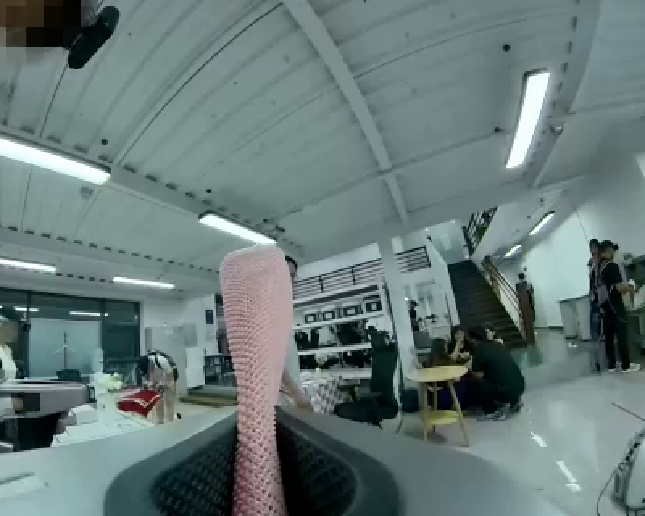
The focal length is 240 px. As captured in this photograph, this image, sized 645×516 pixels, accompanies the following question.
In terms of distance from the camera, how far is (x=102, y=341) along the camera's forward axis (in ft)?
11.084

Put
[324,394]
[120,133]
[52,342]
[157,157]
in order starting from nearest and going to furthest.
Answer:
1. [120,133]
2. [157,157]
3. [324,394]
4. [52,342]

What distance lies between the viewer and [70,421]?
0.758 meters

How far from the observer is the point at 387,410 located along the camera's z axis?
2.011 m

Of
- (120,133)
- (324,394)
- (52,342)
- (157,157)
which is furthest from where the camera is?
(52,342)

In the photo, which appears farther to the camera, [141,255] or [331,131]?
[141,255]

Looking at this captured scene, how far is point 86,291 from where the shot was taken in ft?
10.995

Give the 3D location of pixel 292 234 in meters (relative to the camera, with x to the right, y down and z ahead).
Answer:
(-0.471, -0.380, 3.924)

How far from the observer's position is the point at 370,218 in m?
3.925

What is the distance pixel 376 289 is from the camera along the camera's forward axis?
3.525 meters

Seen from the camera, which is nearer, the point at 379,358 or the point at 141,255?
the point at 379,358

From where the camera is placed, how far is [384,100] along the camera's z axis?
187.1cm

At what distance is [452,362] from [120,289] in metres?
5.931

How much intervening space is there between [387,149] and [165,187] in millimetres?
2274

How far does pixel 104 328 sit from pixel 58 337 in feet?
3.084

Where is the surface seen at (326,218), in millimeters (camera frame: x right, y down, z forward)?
(67, -582, 3646)

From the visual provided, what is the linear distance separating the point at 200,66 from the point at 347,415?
293.2 centimetres

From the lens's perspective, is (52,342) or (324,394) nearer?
(324,394)

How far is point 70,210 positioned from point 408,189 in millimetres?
4186

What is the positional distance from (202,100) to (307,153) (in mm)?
1079

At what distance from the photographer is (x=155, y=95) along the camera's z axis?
127.7 cm

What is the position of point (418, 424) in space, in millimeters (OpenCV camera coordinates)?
(1216, 1895, 2500)

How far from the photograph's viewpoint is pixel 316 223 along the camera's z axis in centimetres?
372.3
